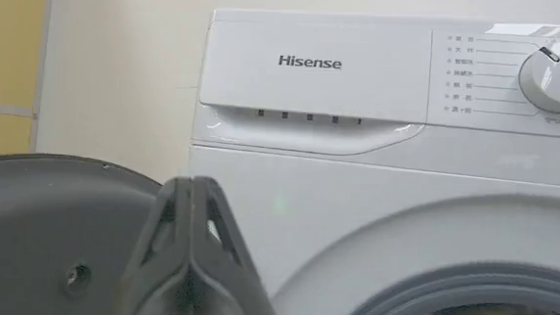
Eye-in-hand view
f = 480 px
Give me the difference in range between the point at [27, 76] and the point at [240, 192], the first being farther. Roughly is fine. Write numbers in words.

Fifty-two centimetres.

For the log: distance between the point at [159, 42] and the point at [39, 81]? Roughly is fine. Write numbers in words.

Twenty-nine centimetres.

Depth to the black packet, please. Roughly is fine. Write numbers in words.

Can't see any black packet.

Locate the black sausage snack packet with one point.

Not visible.

